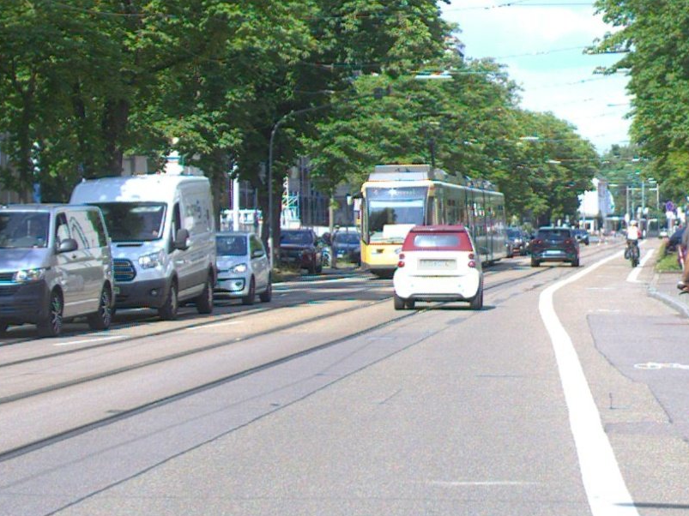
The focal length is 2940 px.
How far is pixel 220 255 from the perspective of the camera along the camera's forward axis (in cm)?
5142

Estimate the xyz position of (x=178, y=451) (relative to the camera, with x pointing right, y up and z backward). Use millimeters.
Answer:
(-1100, -1274, -19531)

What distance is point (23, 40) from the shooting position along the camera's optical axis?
206ft

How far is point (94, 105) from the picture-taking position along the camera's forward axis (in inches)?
2502

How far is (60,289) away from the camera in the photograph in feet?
138

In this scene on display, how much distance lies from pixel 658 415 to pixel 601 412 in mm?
465

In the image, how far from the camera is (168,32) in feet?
229

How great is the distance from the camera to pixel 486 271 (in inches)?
2069

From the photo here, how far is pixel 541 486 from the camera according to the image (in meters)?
17.3

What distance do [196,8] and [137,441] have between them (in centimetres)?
5024

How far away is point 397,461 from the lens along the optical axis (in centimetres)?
1896

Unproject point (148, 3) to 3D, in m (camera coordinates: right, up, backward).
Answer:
(-4.74, 6.10, -71.30)

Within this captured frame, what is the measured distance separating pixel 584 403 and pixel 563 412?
0.98m

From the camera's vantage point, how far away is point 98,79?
6287 cm

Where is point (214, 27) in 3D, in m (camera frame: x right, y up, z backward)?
(-3.37, 5.98, -76.93)

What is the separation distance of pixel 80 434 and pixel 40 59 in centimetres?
4453
